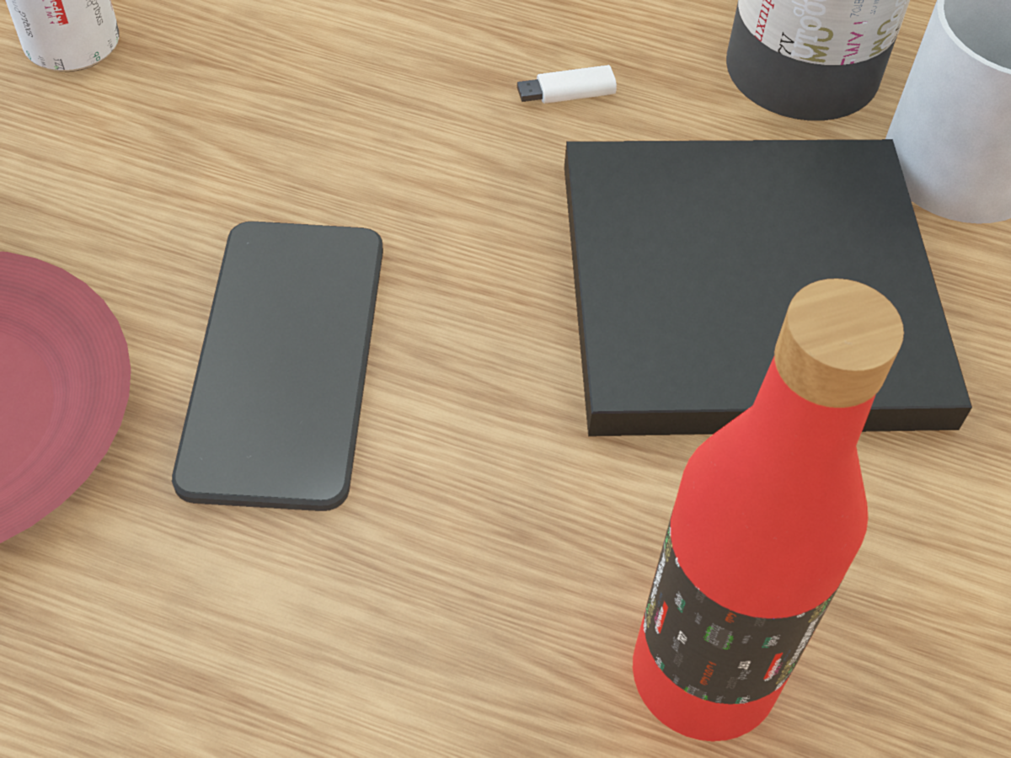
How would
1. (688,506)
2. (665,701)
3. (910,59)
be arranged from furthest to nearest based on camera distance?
1. (910,59)
2. (665,701)
3. (688,506)

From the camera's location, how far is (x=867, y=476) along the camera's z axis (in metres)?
0.579

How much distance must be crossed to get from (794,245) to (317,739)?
1.062 feet

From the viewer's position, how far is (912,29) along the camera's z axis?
75.6 centimetres

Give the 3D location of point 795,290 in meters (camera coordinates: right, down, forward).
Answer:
(0.138, -0.042, 0.613)

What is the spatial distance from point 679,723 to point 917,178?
0.323 meters

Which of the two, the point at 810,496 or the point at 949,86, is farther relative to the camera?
the point at 949,86

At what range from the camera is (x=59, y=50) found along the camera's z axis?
0.697 meters

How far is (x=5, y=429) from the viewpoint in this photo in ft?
1.886

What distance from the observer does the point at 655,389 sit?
22.75 inches

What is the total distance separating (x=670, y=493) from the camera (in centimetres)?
57.1

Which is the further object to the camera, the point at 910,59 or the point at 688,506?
the point at 910,59

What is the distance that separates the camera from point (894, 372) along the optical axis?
0.587 meters

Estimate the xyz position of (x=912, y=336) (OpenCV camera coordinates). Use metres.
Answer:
(0.190, -0.020, 0.599)

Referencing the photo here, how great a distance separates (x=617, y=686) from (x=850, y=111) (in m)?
0.363

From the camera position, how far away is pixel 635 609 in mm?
538

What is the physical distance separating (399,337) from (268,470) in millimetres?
96
